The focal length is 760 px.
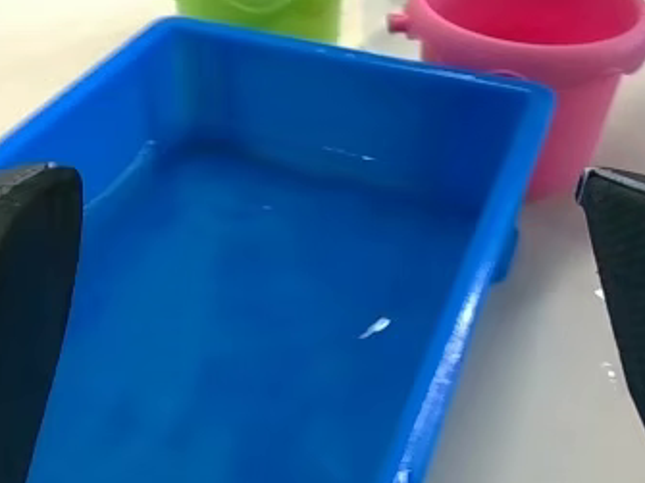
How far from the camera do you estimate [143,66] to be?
343mm

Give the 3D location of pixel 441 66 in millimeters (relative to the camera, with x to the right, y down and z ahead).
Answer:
(50, -75, 324)

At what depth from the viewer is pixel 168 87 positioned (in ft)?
1.197

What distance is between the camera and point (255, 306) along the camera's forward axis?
0.980 ft

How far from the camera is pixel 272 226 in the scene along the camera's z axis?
341mm

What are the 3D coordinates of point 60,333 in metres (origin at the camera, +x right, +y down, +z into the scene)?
(-0.031, 0.011, 0.087)

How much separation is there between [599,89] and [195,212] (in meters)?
0.189

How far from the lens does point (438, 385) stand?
0.199 metres

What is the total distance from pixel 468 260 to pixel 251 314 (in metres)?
0.098

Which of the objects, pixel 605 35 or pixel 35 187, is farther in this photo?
pixel 605 35

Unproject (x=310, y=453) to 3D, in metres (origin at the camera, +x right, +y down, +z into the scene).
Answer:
(-0.004, 0.069, 0.248)

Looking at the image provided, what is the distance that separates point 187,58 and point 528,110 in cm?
16.3

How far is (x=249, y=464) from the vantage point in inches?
9.59

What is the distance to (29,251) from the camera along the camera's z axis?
0.073m

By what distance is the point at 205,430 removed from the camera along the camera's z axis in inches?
9.93

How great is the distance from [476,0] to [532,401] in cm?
21.8

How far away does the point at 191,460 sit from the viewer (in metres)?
0.243

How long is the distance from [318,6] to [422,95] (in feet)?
0.333
